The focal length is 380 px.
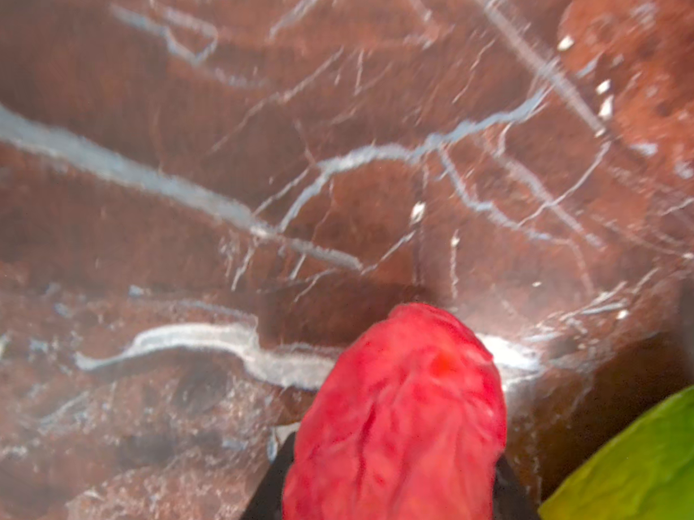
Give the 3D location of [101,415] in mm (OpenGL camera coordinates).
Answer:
(-65, -38, -114)

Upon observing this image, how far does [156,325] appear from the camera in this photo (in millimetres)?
109

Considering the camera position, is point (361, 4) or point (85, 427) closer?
point (361, 4)

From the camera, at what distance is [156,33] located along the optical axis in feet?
0.317

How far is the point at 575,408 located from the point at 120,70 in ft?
0.500

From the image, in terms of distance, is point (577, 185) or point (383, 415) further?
point (577, 185)

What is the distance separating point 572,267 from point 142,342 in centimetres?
12.1

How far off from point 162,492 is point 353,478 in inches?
3.09

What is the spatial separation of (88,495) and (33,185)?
7.9 cm

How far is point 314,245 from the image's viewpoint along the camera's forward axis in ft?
0.343

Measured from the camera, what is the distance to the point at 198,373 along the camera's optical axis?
0.365ft

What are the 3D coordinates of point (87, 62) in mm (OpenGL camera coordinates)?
(-62, 45, -98)

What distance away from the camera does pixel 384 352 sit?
0.243 ft

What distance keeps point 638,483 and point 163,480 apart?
0.125 metres

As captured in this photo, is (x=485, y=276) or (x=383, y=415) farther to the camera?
(x=485, y=276)

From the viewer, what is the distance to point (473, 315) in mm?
107

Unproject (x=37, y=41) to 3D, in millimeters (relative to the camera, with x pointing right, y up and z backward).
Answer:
(-73, 49, -98)

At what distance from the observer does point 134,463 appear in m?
0.116

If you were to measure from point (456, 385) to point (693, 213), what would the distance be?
0.093m

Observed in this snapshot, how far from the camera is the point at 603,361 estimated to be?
109 millimetres

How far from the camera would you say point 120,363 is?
11.1 centimetres
